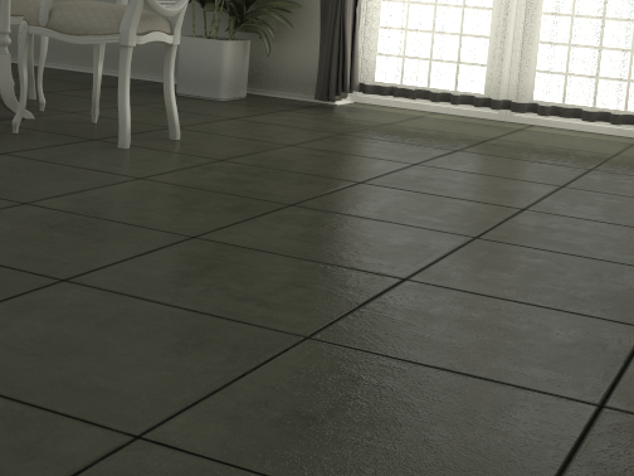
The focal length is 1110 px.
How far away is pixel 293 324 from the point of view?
2384 mm

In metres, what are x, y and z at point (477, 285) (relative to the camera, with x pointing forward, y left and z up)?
(2.84, -0.40, -0.12)

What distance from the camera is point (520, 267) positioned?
3.06m

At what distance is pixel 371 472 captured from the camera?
1713 millimetres

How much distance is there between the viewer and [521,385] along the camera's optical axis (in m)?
2.14

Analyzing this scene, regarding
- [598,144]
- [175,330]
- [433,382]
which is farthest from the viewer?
[598,144]

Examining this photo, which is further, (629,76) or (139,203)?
(629,76)

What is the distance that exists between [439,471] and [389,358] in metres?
0.50

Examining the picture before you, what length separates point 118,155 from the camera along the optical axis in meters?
4.27

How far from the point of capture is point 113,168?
400cm

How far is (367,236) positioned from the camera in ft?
10.7

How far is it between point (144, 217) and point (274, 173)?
39.8 inches

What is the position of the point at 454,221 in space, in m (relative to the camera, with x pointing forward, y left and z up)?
(3.60, -0.44, 0.06)

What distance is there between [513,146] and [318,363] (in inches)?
140

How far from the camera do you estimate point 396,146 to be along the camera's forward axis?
5.17m

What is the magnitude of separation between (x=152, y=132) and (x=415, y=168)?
1.21 meters

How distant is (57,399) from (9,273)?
0.76 meters

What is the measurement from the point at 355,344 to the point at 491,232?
1.29 metres

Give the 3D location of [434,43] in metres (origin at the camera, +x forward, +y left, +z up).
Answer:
(6.43, -0.69, 1.13)

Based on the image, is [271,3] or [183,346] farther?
[271,3]

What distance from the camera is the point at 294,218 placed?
3.42 m

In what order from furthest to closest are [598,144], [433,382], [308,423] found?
[598,144], [433,382], [308,423]

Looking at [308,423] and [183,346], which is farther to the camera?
[183,346]
